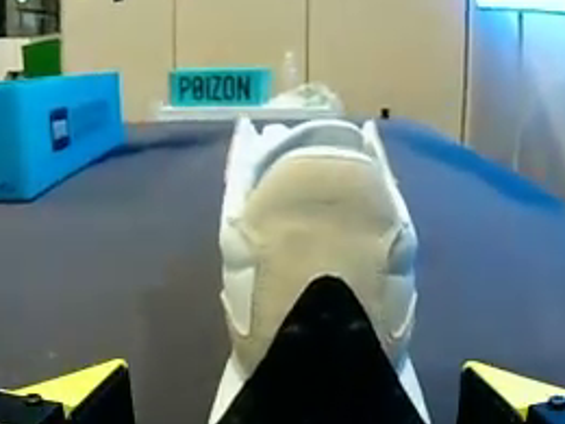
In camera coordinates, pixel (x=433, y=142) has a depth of 85 centimeters.
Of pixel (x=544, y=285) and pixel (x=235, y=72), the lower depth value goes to pixel (x=544, y=285).
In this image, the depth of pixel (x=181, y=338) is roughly 26 centimeters.
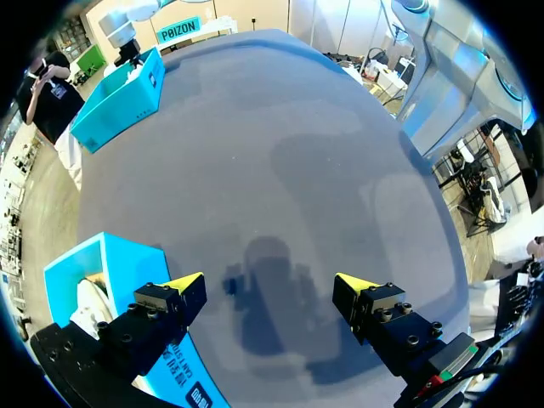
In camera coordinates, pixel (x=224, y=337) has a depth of 23 centimeters.
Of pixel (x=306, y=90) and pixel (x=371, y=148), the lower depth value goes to pixel (x=371, y=148).
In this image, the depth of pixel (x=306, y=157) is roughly 33 centimeters.
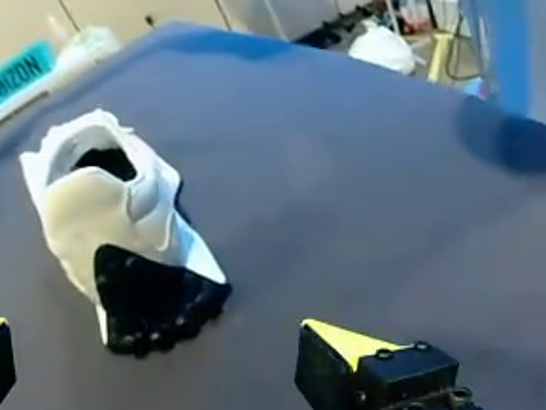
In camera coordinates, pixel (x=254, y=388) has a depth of 20 centimeters.
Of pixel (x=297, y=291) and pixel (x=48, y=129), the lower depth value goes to pixel (x=297, y=291).
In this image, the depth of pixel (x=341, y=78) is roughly 44 centimeters.
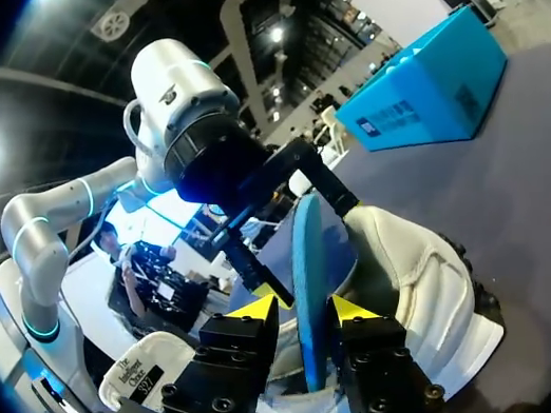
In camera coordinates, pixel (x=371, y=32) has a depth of 458 centimeters.
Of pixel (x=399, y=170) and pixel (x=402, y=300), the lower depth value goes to pixel (x=402, y=300).
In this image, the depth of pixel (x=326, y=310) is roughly 10 centimeters.
